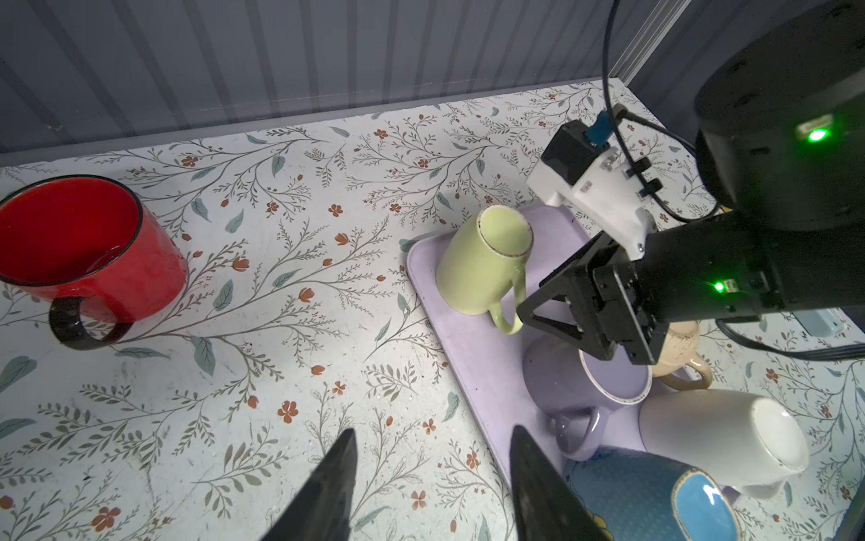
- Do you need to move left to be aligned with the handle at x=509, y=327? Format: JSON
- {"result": false}
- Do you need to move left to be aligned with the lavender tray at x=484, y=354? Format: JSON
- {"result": false}
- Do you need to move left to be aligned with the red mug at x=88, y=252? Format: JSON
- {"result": true}
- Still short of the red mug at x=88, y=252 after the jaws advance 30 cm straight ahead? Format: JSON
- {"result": false}
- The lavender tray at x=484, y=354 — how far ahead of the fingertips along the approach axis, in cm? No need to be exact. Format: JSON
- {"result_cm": 20}
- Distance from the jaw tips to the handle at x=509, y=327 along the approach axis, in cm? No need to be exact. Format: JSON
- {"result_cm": 21}
